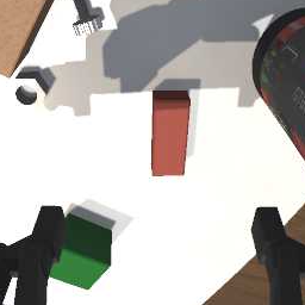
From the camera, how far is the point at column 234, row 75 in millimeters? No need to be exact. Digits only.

196

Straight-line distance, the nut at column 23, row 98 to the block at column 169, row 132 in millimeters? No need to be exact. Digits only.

84

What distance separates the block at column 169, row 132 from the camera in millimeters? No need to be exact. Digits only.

198

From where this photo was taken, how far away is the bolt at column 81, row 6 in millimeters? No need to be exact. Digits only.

160

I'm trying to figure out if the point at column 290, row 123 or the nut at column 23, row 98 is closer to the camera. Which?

point at column 290, row 123

